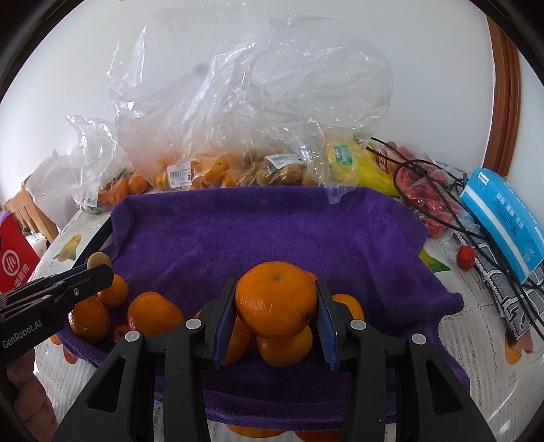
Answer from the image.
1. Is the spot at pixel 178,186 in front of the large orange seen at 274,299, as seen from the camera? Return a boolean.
false
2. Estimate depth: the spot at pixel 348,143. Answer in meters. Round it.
about 0.24m
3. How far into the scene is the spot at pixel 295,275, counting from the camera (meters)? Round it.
about 0.10m
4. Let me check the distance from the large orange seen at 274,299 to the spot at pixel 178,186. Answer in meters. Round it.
about 0.28m
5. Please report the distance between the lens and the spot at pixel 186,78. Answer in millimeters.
about 157mm
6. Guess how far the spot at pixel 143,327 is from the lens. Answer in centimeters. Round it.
about 10cm
